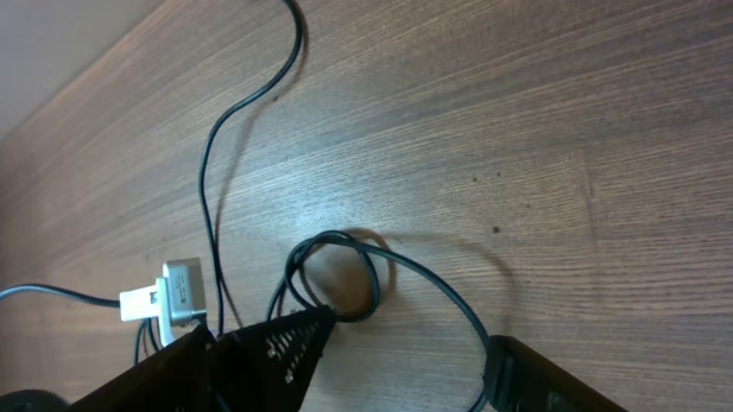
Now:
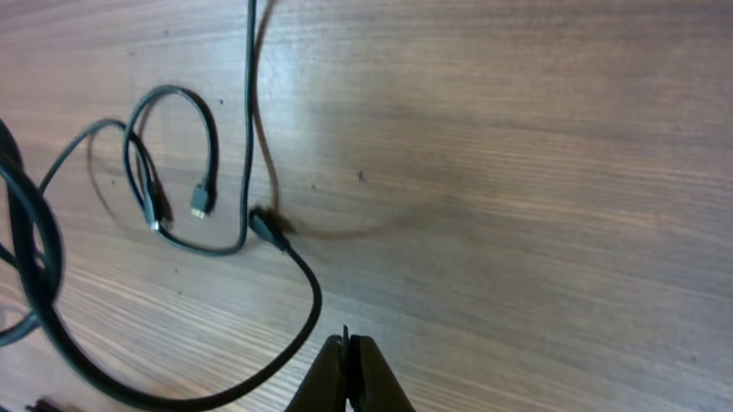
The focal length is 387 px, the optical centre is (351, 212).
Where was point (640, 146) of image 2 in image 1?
[448, 255]
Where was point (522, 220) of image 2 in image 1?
[398, 325]
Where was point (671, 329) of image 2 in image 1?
hidden
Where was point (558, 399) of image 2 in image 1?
out of view
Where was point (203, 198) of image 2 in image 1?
hidden
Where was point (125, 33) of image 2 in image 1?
[142, 244]
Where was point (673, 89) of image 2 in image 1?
[450, 213]
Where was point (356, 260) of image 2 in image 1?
hidden
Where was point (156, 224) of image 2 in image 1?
hidden
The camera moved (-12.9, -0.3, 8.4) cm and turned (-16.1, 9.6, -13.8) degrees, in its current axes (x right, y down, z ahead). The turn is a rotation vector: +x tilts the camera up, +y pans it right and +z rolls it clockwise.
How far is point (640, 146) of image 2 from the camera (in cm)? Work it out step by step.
Same point in image 1: (448, 255)
Lens distortion: small
Corrected for the turn = (448, 255) rotated by (16.1, -9.6, 13.8) degrees = (382, 160)
Parallax in x = 382 - 640 = -258 px
Pixels from centre = 382 - 351 = 31 px
Depth = (focal length × move right - pixels from centre × move ahead) / parallax = (387 × (-12.9) - 31 × 8.4) / (-258) = (-4992.3 - 260.4) / (-258) = -5252.7 / (-258) = 20.4 cm
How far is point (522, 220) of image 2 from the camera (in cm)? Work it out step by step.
Same point in image 1: (398, 325)
Lens distortion: small
Corrected for the turn = (398, 325) rotated by (16.1, -9.6, 13.8) degrees = (318, 214)
Parallax in x = 318 - 522 = -204 px
Pixels from centre = 318 - 351 = -33 px
Depth = (focal length × move right - pixels from centre × move ahead) / parallax = (387 × (-12.9) - (-33) × 8.4) / (-204) = (-4992.3 - (-277.2)) / (-204) = -4715.1 / (-204) = 23.1 cm
